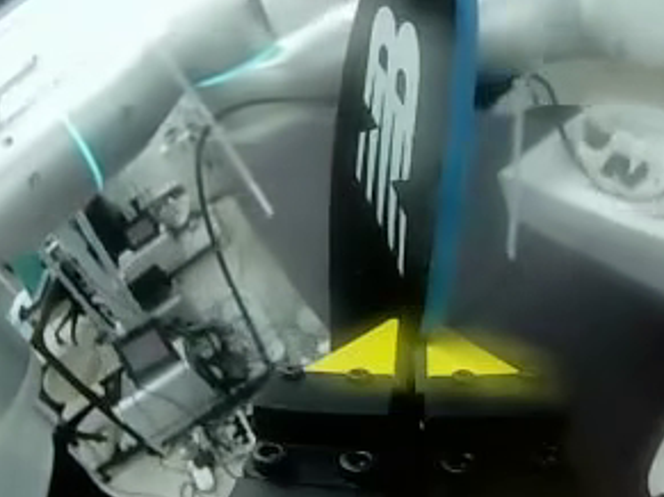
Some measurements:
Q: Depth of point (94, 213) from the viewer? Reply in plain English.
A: I'd estimate 3.74 m.
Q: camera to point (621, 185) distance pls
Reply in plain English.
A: Point (621, 185) sits about 0.69 m away.
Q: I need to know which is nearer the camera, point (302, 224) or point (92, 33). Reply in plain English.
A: Looks like point (302, 224).
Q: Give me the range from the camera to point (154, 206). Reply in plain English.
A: 3.92 m from the camera.
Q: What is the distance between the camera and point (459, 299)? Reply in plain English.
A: About 0.76 m from the camera.
